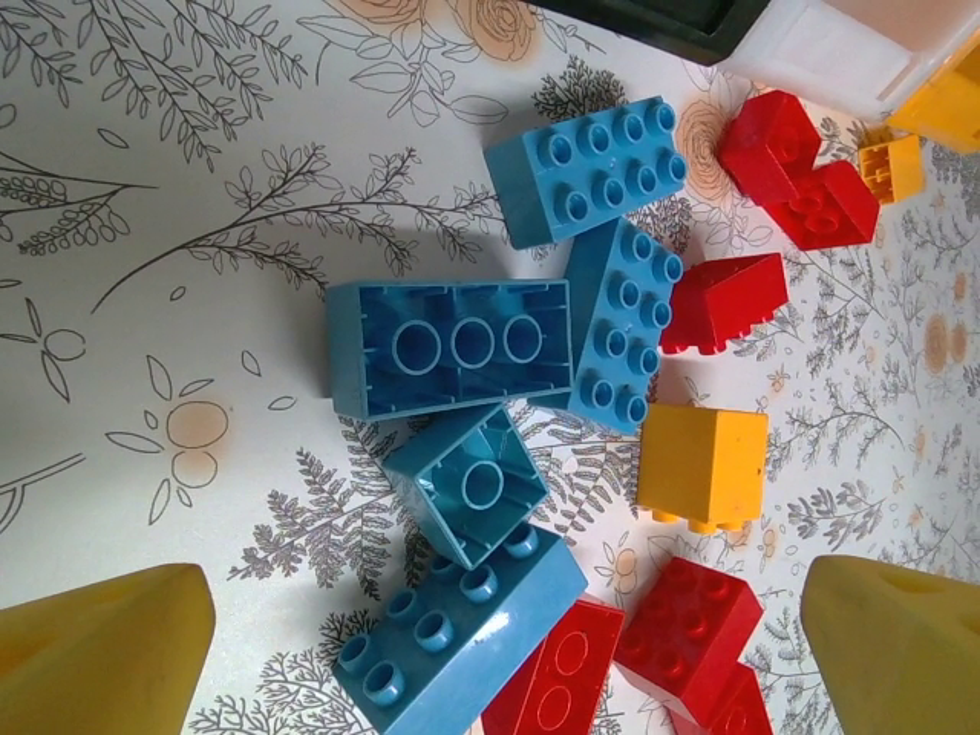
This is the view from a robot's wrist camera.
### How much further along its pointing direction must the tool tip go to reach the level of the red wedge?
12.3 centimetres.

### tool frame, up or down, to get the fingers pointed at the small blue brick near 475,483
Down.

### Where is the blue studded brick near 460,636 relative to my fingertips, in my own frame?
1.0 centimetres left, 5.0 centimetres down, 3.2 centimetres forward.

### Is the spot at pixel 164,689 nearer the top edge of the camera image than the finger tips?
No.

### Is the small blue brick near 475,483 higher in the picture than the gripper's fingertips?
Yes.

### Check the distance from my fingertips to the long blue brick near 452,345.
6.9 centimetres.

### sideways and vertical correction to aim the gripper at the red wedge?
7.8 centimetres right, 0.5 centimetres up.

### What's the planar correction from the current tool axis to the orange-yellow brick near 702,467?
6.8 centimetres right, 4.6 centimetres down.

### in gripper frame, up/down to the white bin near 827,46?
8.3 centimetres up.

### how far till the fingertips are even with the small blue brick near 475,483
6.1 centimetres.

